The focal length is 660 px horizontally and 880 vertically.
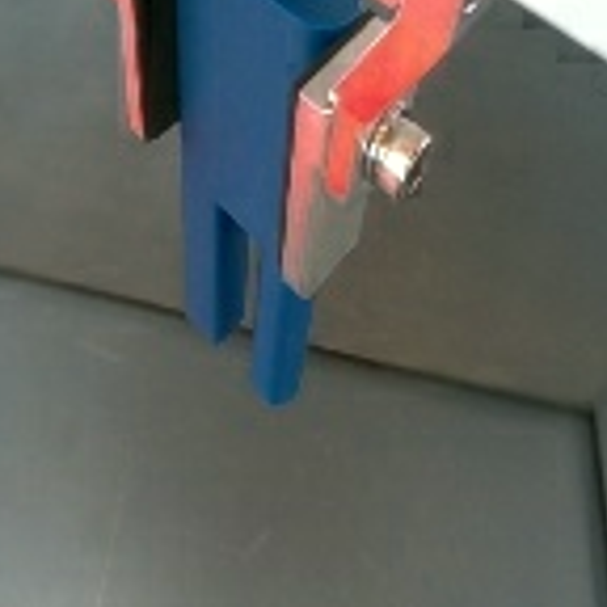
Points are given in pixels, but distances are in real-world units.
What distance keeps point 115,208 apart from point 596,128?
26.1 centimetres

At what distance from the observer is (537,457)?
384mm

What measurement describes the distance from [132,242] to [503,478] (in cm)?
22.8

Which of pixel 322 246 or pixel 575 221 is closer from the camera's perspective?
pixel 322 246

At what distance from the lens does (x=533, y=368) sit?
0.389m

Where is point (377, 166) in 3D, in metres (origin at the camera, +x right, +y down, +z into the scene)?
(0.012, -0.017, 0.113)

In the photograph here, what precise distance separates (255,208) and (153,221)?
0.798 ft

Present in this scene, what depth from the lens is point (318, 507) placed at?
35.0cm

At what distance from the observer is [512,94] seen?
1.192 ft

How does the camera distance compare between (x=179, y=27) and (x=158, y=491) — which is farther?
(x=158, y=491)

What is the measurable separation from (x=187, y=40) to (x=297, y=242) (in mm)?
40

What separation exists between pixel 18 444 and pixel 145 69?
0.828ft

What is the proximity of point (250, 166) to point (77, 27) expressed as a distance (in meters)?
0.264

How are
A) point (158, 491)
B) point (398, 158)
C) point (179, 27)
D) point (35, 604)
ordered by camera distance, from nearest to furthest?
1. point (398, 158)
2. point (179, 27)
3. point (35, 604)
4. point (158, 491)

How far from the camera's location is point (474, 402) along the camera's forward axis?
1.291 ft

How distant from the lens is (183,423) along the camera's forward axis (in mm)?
359

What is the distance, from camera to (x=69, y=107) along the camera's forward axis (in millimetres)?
362

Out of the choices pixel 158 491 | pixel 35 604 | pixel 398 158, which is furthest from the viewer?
pixel 158 491

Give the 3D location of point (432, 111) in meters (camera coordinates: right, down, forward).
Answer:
(0.068, -0.077, 0.364)

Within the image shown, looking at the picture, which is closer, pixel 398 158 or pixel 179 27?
pixel 398 158

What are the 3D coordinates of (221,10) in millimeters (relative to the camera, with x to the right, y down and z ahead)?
(-16, -42, 124)

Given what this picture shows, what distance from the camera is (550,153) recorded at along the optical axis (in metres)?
0.368

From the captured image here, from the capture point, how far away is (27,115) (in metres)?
0.362
